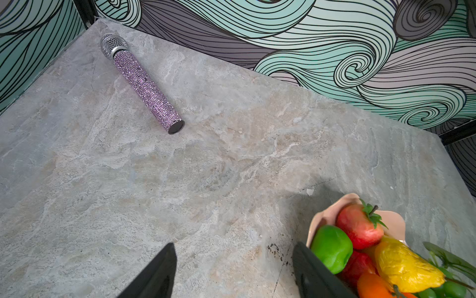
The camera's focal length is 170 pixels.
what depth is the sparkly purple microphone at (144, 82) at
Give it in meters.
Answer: 0.314
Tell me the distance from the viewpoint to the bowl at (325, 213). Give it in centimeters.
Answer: 27.7
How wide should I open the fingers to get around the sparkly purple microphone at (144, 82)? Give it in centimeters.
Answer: 3.8
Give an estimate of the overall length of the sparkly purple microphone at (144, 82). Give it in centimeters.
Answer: 23.2
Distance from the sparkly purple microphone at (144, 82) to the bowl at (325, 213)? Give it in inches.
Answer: 15.4
